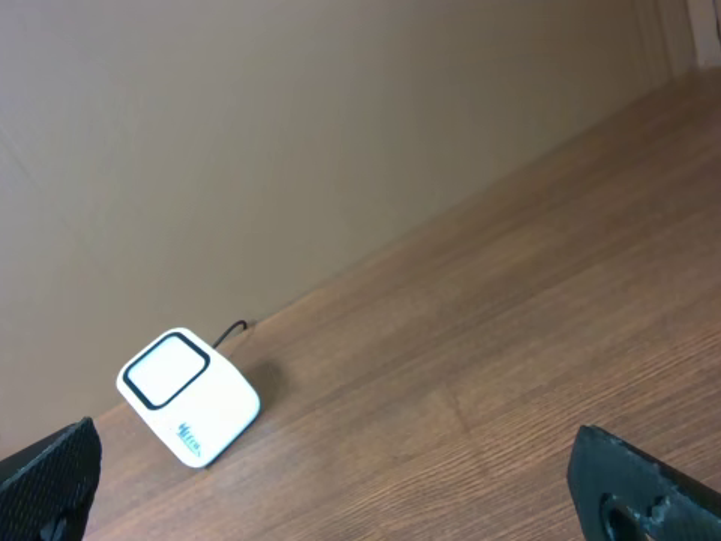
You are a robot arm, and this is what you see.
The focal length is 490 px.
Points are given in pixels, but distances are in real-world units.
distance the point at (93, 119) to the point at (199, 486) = 0.398 meters.
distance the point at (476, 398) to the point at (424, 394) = 0.045 meters.
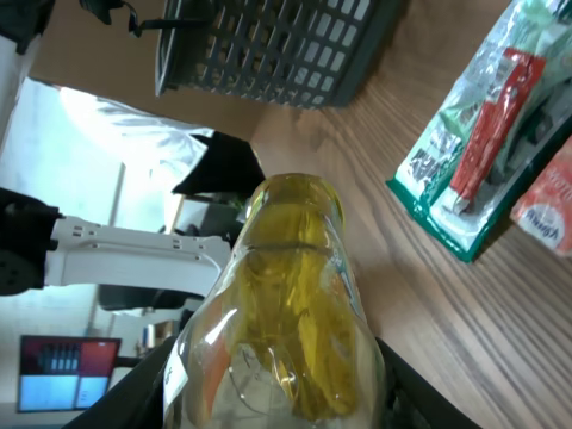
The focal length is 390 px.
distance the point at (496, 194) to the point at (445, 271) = 0.094 meters.
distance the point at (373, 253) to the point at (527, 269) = 0.194 meters.
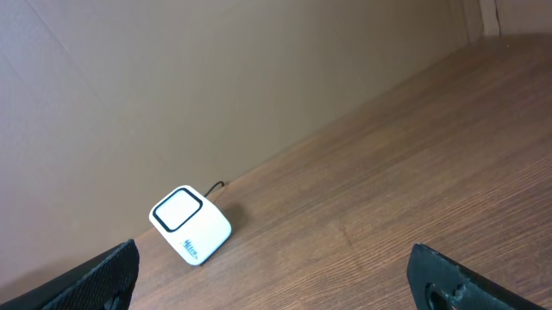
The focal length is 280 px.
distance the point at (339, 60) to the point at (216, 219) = 0.400 meters.
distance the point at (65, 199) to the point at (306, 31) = 0.632 meters.
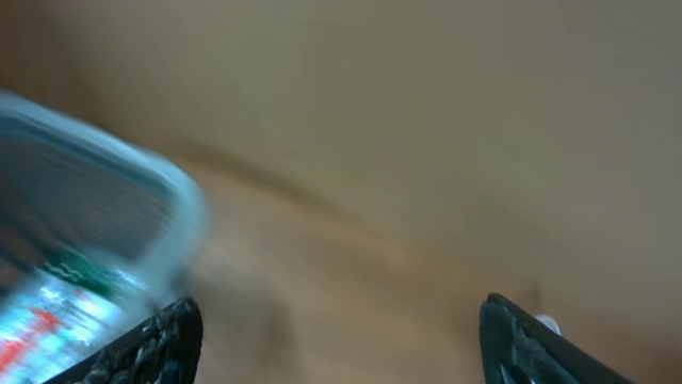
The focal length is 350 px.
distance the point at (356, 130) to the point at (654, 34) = 0.329 meters.
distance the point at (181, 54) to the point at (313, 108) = 0.208 meters.
